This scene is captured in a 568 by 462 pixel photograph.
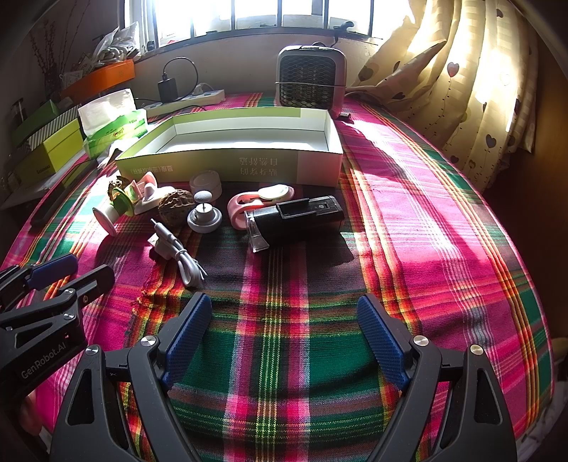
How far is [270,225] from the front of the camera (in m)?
0.135

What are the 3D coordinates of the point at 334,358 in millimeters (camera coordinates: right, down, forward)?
(26, 61, 97)

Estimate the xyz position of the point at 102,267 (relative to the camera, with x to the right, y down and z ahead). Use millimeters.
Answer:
(-123, 20, 112)

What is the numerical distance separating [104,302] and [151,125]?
412 millimetres

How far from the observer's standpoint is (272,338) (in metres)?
0.106

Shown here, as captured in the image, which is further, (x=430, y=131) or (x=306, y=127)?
(x=430, y=131)

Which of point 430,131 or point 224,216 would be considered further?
point 430,131

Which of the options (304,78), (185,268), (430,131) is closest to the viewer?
(185,268)

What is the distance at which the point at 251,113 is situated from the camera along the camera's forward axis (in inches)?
10.66

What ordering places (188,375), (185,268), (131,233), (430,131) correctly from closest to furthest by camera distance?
(188,375) < (185,268) < (131,233) < (430,131)

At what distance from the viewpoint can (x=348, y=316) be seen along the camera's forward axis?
11.3 cm

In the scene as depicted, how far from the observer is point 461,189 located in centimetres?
20.7

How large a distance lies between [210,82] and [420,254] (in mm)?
711

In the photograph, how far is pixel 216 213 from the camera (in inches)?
6.05

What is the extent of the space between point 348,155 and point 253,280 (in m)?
0.192

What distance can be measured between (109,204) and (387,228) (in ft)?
0.770

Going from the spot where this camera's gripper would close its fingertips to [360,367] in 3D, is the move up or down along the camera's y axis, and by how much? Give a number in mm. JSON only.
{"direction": "down", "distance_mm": 29}

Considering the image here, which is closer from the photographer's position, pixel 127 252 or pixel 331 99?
pixel 127 252

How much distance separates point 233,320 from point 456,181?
308 mm

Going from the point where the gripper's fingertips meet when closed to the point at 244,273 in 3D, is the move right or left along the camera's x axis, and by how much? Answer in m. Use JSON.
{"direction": "left", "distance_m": 0.024}

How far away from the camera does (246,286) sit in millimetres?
128

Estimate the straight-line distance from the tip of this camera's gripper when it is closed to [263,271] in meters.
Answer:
0.021

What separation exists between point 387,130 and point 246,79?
1.520ft

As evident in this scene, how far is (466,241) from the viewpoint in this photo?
0.148 metres

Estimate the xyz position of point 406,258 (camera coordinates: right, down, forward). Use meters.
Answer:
(0.089, 0.014, 0.138)

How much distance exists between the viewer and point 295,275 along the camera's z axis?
133mm

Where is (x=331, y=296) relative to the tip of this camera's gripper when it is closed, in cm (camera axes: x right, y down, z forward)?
(2.8, -0.3, -0.6)
